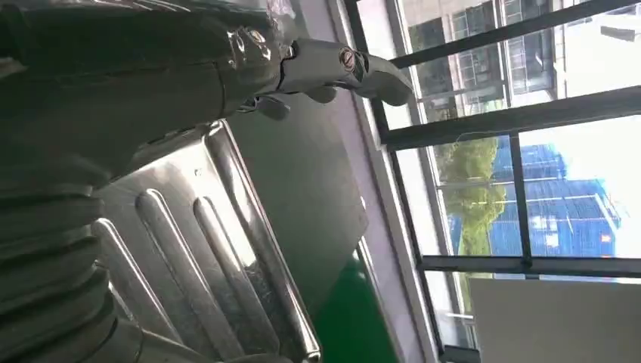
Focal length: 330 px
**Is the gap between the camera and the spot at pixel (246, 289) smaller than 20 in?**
Yes.

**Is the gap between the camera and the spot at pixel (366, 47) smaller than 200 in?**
Yes.

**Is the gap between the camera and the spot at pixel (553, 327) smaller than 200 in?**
Yes.

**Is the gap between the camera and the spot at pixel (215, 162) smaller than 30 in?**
Yes.

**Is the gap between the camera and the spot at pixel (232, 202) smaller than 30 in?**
Yes.

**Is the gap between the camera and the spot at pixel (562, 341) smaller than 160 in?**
Yes.

